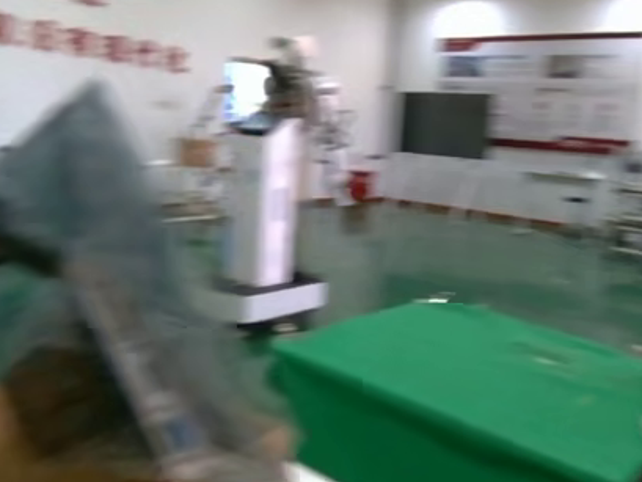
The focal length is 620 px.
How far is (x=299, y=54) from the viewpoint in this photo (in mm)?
3402

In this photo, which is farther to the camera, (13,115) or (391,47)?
(391,47)

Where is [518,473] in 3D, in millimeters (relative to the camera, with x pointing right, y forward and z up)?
(286, 862, -337)

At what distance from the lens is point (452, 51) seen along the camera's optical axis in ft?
25.404

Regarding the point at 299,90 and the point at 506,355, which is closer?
the point at 506,355

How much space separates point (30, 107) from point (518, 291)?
14.354ft

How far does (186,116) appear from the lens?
642.6 cm

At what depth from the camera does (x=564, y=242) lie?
6.776 meters

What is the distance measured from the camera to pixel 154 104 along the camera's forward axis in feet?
20.267

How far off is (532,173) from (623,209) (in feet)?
3.917

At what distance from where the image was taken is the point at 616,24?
653.4 cm

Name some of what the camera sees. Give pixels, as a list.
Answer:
- bag [112,300]

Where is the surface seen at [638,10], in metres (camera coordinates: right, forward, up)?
(3.401, 6.386, 2.481)

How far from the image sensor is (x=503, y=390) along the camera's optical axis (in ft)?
3.472

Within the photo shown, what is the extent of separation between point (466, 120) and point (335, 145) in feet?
14.757

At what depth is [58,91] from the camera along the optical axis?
558.4cm

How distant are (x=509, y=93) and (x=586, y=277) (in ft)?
9.588

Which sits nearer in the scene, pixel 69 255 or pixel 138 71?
pixel 69 255
